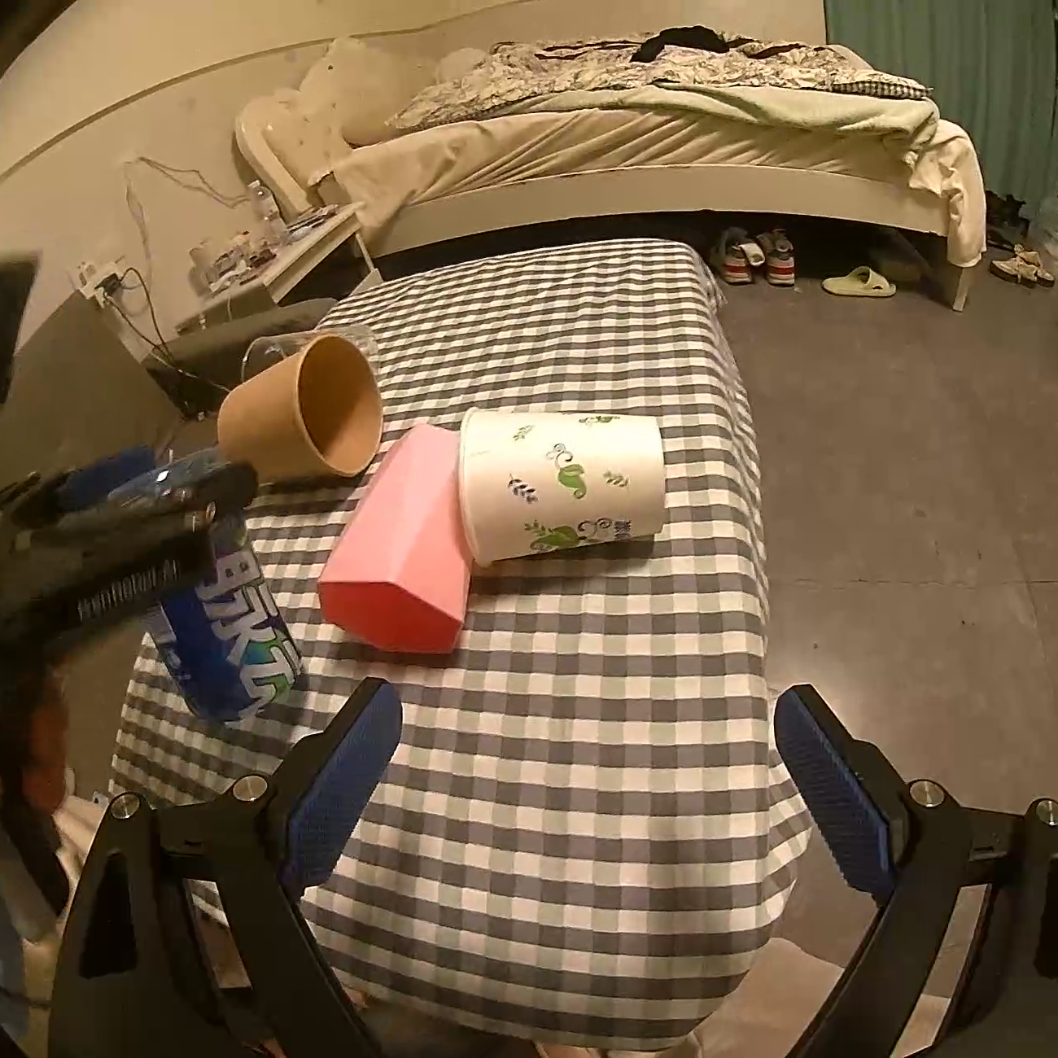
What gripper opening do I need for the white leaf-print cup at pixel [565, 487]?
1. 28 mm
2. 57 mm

2

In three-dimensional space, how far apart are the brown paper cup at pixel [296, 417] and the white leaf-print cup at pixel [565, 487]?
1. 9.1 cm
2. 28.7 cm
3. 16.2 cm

3

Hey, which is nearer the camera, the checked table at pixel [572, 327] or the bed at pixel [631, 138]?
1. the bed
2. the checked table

2

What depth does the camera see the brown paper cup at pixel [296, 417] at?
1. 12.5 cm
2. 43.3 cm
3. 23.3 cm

3

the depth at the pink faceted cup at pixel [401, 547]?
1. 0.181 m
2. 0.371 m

1

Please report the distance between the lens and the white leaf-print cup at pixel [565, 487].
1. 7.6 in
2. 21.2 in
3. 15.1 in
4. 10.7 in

1

